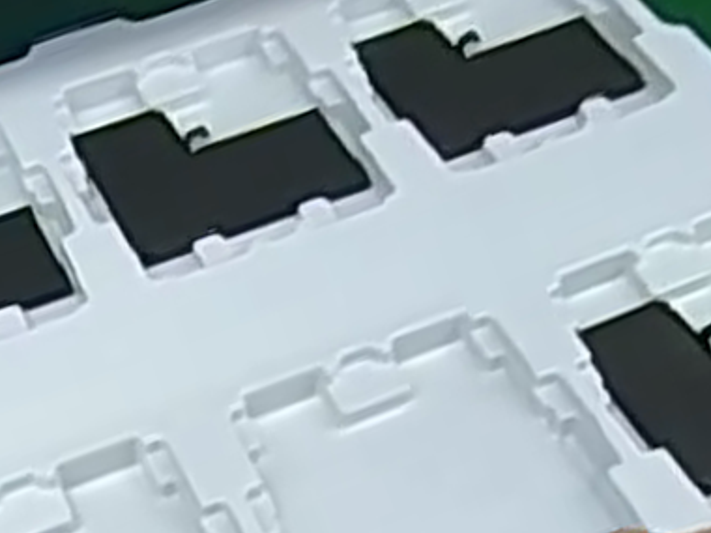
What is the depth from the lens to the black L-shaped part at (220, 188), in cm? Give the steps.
Edge pixels: (105, 206), (329, 123)
Actual size across the view ~ 7.6 cm
Apparent size = sqrt((329 - 105)**2 + (206 - 123)**2) = 239 px
Focal length ~ 1490 px
Distance = focal length * actual size / apparent size = 1490 * 7.6 / 239 = 47.4 cm
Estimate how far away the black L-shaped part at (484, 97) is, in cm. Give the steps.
Edge pixels: (388, 108), (600, 32)
Actual size across the view ~ 7.5 cm
Apparent size = sqrt((600 - 388)**2 + (108 - 32)**2) = 225 px
Distance = focal length * actual size / apparent size = 1490 * 7.5 / 225 = 49.7 cm
